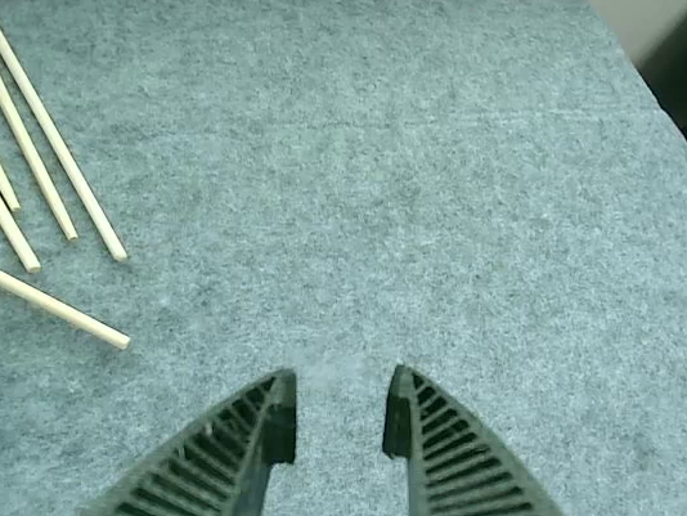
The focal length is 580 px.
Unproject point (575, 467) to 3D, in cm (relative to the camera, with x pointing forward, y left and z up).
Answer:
(29.2, -11.7, -10.5)

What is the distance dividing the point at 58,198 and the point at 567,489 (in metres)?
0.282

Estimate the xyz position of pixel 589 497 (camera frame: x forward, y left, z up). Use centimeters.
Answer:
(28.7, -12.2, -11.8)

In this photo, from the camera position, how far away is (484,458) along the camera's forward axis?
0.324 ft

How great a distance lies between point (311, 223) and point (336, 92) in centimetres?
10.1

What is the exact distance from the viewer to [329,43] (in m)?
0.387

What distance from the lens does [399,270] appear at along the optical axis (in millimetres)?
317

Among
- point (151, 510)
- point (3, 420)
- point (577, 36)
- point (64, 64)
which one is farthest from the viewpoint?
point (577, 36)

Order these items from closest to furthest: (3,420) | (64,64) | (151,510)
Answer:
(151,510) < (3,420) < (64,64)

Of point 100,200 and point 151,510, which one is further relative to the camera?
point 100,200

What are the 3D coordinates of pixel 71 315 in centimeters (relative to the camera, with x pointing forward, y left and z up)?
(24.1, 11.4, -2.4)

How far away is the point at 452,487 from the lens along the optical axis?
93mm

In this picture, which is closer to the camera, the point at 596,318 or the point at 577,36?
the point at 596,318

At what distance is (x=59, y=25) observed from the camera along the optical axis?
0.327m

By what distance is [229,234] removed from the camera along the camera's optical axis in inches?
11.67

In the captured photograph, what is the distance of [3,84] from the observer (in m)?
0.298

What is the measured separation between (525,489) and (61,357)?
21.2 cm

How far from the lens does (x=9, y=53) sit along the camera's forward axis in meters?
0.304

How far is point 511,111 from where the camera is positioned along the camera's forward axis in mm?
409

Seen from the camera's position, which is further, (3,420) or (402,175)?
(402,175)

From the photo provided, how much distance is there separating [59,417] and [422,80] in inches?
11.77

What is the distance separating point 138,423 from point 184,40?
0.745ft

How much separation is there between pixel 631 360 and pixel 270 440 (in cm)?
28.7
